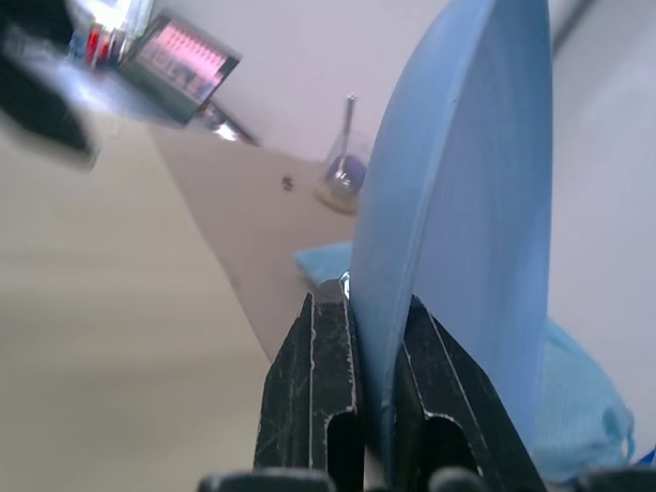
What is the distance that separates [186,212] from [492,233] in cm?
38.7

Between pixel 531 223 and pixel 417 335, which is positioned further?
pixel 531 223

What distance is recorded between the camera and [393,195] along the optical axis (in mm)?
71

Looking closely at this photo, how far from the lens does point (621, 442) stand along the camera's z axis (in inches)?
15.85

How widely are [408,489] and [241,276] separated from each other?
0.393 meters

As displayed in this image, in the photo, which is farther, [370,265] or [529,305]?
[529,305]

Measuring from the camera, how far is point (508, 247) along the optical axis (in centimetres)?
19.7

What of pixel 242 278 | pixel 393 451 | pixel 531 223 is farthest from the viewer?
pixel 242 278

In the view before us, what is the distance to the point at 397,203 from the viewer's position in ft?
0.227

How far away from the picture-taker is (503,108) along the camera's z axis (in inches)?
6.50

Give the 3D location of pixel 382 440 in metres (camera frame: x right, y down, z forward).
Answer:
(0.008, 0.030, 0.064)

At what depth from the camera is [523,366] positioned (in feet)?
0.649

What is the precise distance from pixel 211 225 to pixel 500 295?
37.3 centimetres

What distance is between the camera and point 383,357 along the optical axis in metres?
0.067

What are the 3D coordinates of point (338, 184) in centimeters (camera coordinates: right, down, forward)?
(1.7, -9.9, 68.6)

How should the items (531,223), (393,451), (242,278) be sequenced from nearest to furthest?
(393,451)
(531,223)
(242,278)

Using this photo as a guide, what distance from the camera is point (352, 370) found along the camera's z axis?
61 millimetres

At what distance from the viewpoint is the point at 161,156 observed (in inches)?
22.81

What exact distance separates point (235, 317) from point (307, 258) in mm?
117

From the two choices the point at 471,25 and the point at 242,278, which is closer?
the point at 471,25

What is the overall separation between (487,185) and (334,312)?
0.427 ft

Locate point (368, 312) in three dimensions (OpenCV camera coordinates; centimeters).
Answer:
(0.7, 1.1, 7.2)

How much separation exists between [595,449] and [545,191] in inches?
12.98
